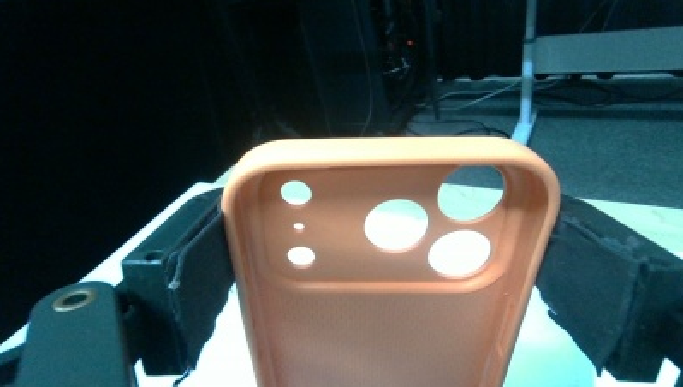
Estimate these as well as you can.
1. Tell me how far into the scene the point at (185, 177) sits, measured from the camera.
The depth is 1412 millimetres.
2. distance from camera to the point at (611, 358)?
Roughly 71 millimetres from the viewpoint.
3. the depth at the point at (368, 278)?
97 millimetres or so.
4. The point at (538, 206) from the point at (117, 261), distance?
~564 millimetres
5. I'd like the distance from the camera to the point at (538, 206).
Close to 82 millimetres.
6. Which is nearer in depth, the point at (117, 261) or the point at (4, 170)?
The point at (117, 261), by the look of it.
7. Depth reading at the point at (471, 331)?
103 millimetres, roughly.
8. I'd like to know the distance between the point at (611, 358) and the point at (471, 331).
The distance is about 37 millimetres.
